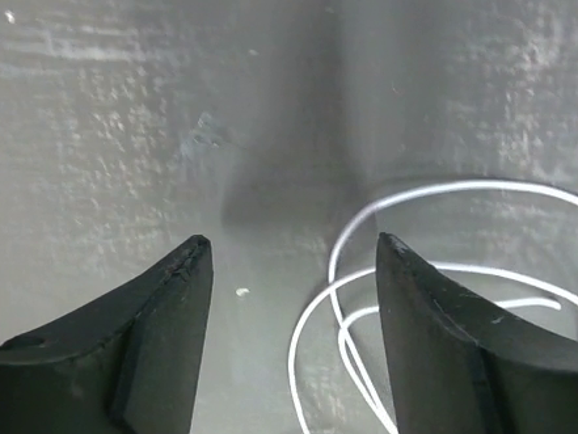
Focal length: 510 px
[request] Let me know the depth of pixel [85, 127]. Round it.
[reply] Around 15 centimeters.
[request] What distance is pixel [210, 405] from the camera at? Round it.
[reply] Estimated at 20 centimeters.
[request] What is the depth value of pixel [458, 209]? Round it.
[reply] Approximately 15 centimeters.
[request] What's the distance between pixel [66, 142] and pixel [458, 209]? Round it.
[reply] Roughly 12 centimeters.
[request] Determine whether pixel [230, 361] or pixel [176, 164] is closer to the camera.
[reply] Pixel [176, 164] sits closer.
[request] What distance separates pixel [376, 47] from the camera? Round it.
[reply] The depth is 13 centimeters.
